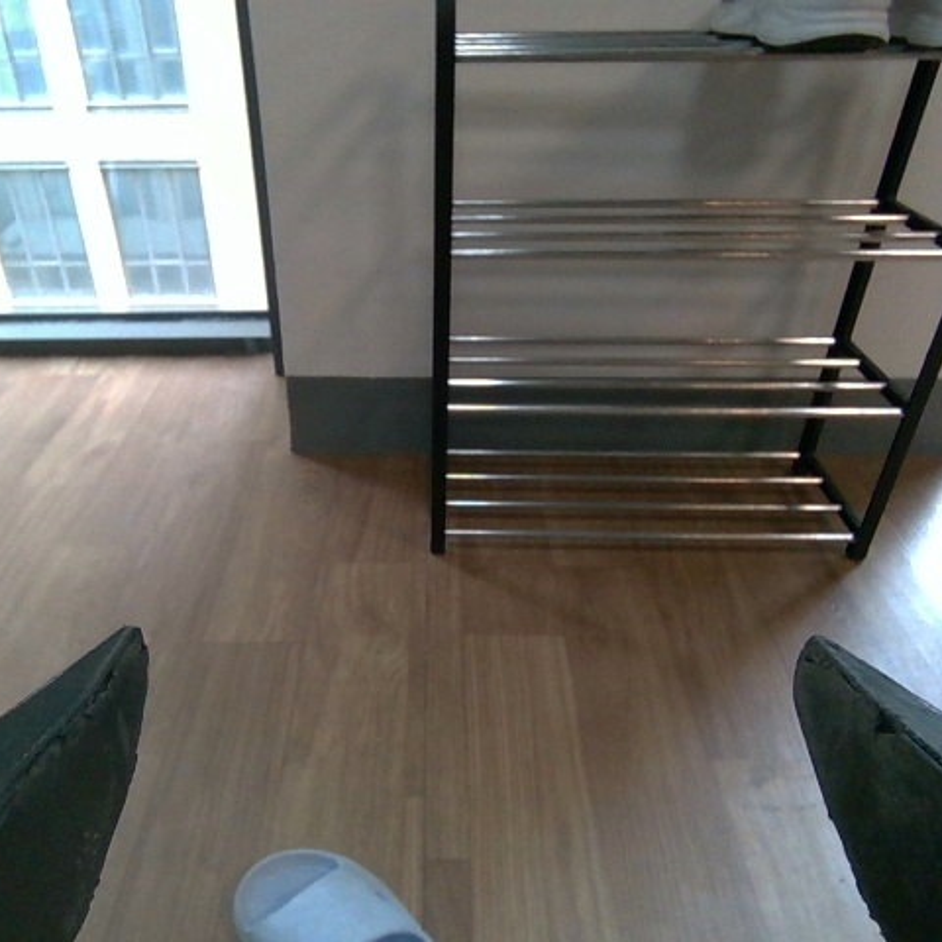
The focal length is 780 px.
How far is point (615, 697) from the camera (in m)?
0.759
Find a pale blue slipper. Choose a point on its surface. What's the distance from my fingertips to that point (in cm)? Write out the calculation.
Where the fingertips would meet: pixel (470, 655), depth ≈ 10.0 cm
Pale blue slipper: pixel (301, 893), depth ≈ 57.5 cm
Forward = object depth - fingertip depth = 57.5 - 10.0 = 47.5 cm
Right of the fingertips ≈ -8.7 cm
Down from the fingertips ≈ 28.4 cm
Straight-line distance = sqrt(forward^2 + right^2 + down^2) = sqrt(47.5^2 + (-8.7)^2 + 28.4^2) = 56.0 cm
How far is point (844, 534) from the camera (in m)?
0.962
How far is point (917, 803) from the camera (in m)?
0.078
